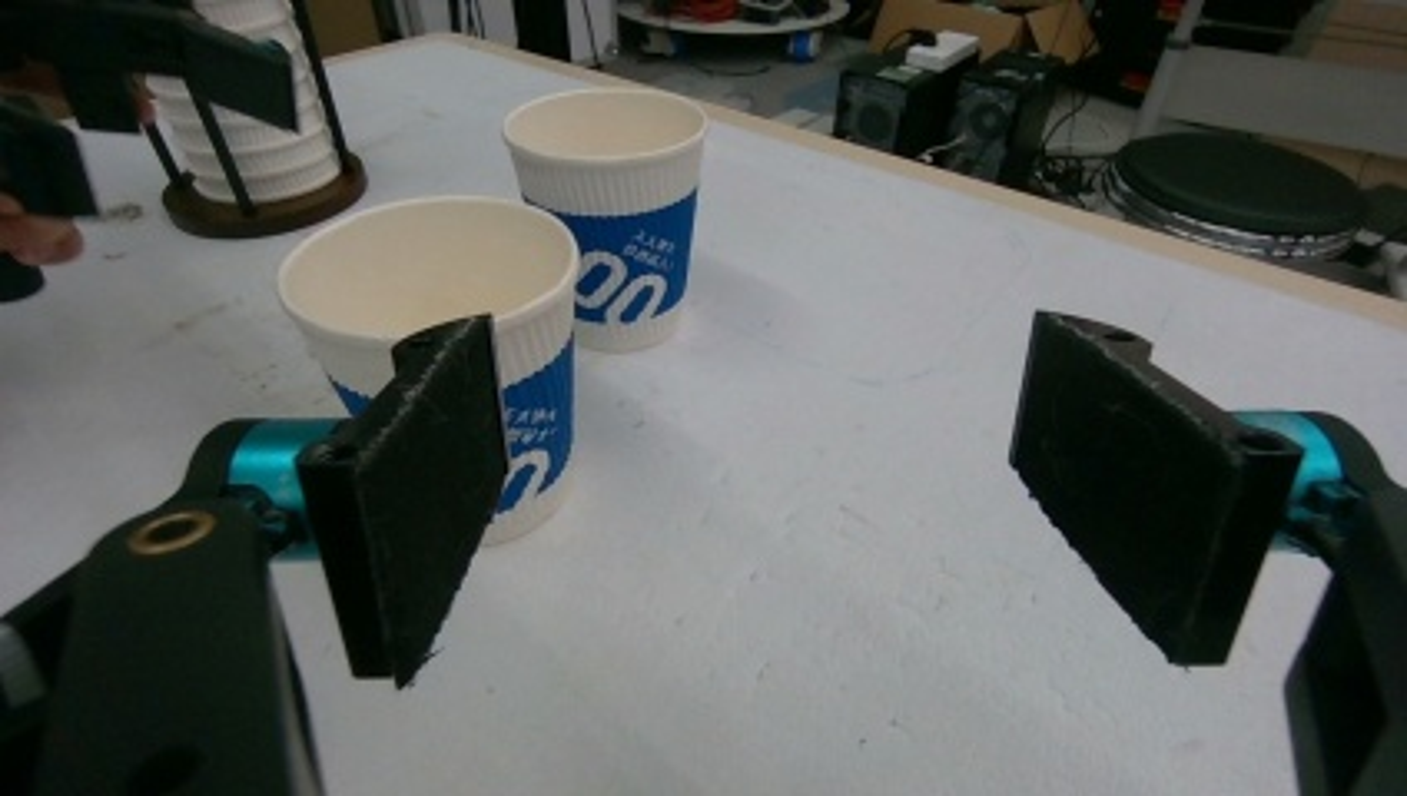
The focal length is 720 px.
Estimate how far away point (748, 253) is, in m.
0.383
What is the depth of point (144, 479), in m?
0.257
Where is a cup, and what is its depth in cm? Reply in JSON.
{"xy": [622, 203], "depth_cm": 26.4}
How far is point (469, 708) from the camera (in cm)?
19.5
